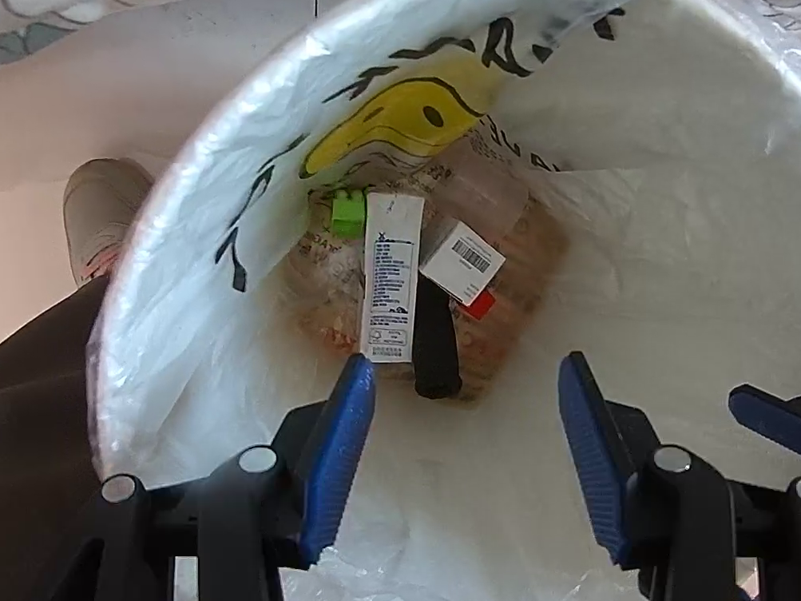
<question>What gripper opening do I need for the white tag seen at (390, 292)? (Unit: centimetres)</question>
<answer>3.5 centimetres</answer>
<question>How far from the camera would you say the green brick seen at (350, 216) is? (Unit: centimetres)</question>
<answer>31.2 centimetres</answer>
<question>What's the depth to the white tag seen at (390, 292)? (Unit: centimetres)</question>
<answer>32.4 centimetres</answer>
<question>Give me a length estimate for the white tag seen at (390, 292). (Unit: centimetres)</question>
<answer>11.7 centimetres</answer>
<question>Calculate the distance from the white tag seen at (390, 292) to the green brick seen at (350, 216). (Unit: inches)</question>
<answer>2.3 inches</answer>
